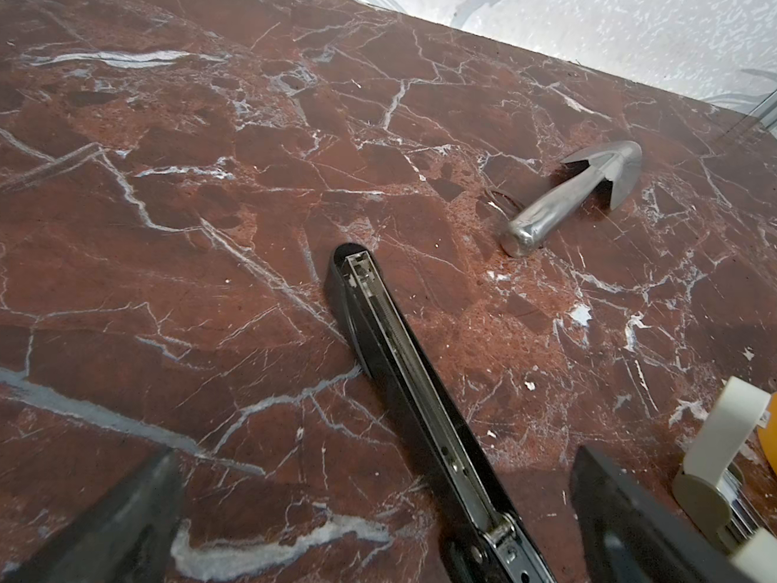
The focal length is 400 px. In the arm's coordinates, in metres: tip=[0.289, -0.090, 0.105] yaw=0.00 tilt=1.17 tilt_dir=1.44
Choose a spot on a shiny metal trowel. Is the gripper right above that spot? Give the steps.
Shiny metal trowel: at (606, 163)
Spot straight below the gripper: (304, 526)
Gap right in the picture ~ 0.243 m
Gap up in the picture ~ 0.259 m
Picture right, in the arm's axes = (cos(yaw), sin(yaw)) = (cos(0.00), sin(0.00)) = (1.000, 0.000)
Picture up, in the arm's axes = (-sin(yaw), cos(yaw)) = (0.000, 1.000)
Move = gap right * picture right + gap up * picture up = 0.243 * (1.000, 0.000) + 0.259 * (0.000, 1.000) = (0.243, 0.259) m
Goal = tip + move = (0.289, -0.090) + (0.243, 0.259) = (0.532, 0.169) m
Length of the move = sqrt(0.243**2 + 0.259**2) = 0.355 m
Lined up (within 0.02 m)? 0.355 >= 0.02, so no
